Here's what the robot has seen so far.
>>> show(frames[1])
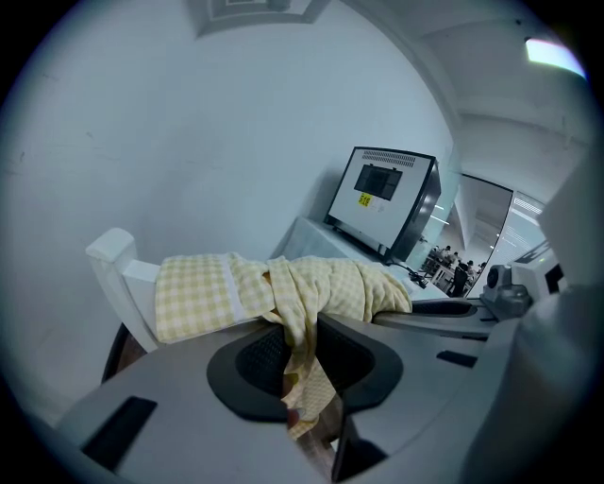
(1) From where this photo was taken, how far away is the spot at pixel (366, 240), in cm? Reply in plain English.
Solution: Estimated at 64.0 centimeters.
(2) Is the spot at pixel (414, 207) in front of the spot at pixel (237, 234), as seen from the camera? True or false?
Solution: true
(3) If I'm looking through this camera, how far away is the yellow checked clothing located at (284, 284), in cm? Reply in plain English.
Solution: About 9.9 centimeters.
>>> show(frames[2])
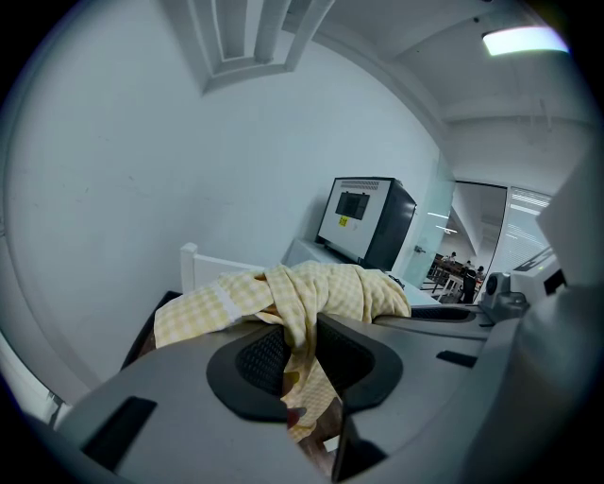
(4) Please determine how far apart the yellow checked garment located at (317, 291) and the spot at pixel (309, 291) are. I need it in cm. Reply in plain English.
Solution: About 0.7 centimeters, straight-line.
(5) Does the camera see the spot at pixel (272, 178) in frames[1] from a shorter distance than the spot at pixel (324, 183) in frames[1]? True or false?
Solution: true
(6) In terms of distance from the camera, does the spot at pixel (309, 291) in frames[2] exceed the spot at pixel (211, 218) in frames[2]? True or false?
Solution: false
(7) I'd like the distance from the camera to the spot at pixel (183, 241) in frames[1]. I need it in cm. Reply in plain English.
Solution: 70.1 centimeters from the camera.
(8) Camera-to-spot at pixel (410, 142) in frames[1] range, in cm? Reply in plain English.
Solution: 92.4 centimeters.
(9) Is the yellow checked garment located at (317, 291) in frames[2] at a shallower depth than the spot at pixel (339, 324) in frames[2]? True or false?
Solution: false
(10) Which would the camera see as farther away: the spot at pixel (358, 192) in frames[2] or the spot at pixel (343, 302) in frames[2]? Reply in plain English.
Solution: The spot at pixel (358, 192) in frames[2], by depth.
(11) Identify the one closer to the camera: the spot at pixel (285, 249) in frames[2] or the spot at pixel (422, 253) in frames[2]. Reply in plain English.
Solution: The spot at pixel (285, 249) in frames[2] is closer.
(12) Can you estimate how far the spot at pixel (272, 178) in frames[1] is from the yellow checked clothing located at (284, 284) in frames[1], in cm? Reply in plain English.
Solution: They're about 76.8 centimeters apart.
